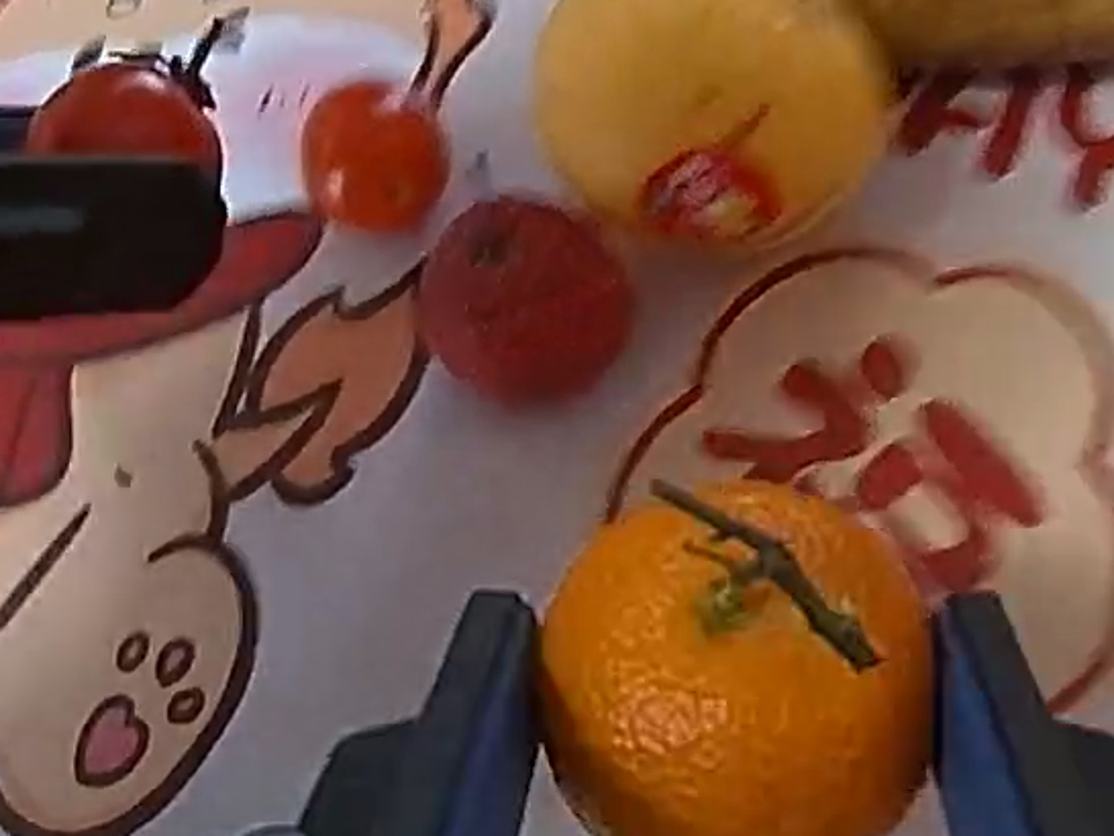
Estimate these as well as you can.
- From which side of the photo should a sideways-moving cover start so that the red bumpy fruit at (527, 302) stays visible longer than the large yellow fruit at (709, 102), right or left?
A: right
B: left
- A: right
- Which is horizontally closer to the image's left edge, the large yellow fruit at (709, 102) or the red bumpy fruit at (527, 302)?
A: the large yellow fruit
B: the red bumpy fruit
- B: the red bumpy fruit
